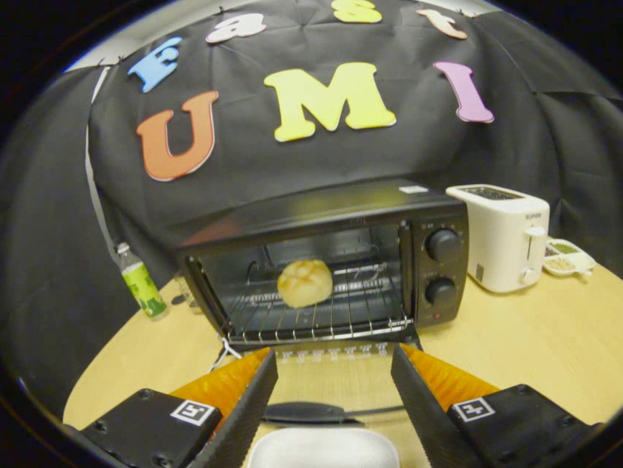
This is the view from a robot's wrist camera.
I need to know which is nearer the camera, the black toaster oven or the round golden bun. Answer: The black toaster oven.
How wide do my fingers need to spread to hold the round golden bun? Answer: 7 centimeters.
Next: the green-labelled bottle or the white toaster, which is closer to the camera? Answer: The white toaster.
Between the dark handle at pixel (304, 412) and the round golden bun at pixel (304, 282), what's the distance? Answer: 16 centimeters.
